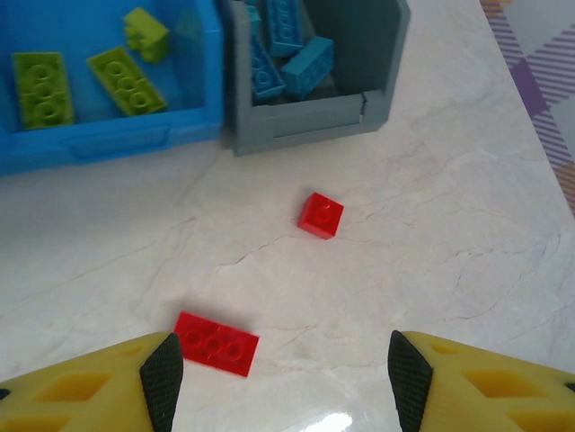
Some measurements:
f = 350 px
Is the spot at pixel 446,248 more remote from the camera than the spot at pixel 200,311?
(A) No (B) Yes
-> B
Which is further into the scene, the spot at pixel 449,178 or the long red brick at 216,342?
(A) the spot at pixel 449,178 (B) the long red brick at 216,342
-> A
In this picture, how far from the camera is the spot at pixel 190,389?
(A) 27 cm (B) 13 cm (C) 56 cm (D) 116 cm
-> A
